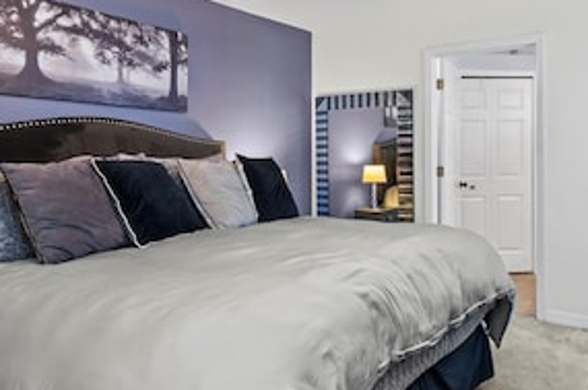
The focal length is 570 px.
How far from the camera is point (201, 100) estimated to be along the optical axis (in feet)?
14.3

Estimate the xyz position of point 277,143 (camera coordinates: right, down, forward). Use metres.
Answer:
(-0.14, -0.47, 5.08)

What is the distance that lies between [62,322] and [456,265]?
5.39ft

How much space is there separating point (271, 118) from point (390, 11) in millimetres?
1408

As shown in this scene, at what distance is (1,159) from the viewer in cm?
305

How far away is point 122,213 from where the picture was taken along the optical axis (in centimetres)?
276

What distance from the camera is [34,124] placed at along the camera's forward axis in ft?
10.6

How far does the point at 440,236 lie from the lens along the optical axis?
2767mm

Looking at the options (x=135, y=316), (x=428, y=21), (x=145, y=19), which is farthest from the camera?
(x=428, y=21)

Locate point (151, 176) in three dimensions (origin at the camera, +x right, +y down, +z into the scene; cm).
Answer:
(-73, -11, 300)

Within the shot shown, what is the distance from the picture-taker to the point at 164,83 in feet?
13.2

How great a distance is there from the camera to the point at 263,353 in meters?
1.49

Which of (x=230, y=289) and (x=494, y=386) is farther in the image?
(x=494, y=386)

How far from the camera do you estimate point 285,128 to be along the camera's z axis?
517 cm

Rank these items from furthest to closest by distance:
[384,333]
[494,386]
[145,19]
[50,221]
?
[145,19]
[494,386]
[50,221]
[384,333]

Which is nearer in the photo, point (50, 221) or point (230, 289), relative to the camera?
point (230, 289)

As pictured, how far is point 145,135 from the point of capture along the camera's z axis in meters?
3.82

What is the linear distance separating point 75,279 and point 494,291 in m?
1.93

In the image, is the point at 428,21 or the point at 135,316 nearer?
the point at 135,316

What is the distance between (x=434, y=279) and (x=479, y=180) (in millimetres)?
3469

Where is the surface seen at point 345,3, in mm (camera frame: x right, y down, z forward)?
(463, -1709, 4940)

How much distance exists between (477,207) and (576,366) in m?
2.46

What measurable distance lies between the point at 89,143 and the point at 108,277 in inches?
67.9
